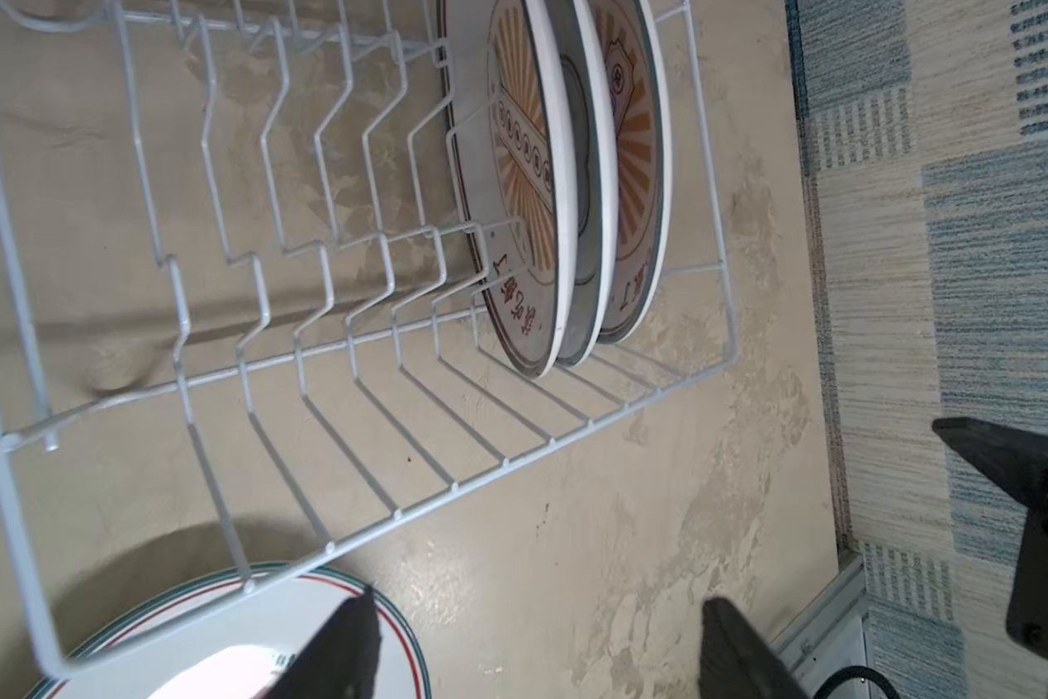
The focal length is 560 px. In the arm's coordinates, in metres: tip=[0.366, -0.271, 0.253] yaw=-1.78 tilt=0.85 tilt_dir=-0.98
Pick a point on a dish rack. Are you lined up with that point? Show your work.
Dish rack: pixel (131, 29)
Spot straight below the gripper: (252, 467)
Error right in the image ≈ -0.061 m
Error up in the image ≈ 0.191 m
Image right, in the arm's axes = (cos(yaw), sin(yaw)) = (cos(-1.78), sin(-1.78)) = (-0.208, -0.978)
Image up, in the arm's axes = (-sin(yaw), cos(yaw)) = (0.978, -0.208)
Move = error right * image right + error up * image up = -0.061 * (-0.208, -0.978) + 0.191 * (0.978, -0.208) = (0.199, 0.020) m
Goal = tip + move = (0.366, -0.271) + (0.199, 0.020) = (0.565, -0.251) m
Distance to move = sqrt(0.199^2 + 0.020^2) = 0.200 m
Lined up (within 0.02 m)? 0.200 >= 0.02, so no
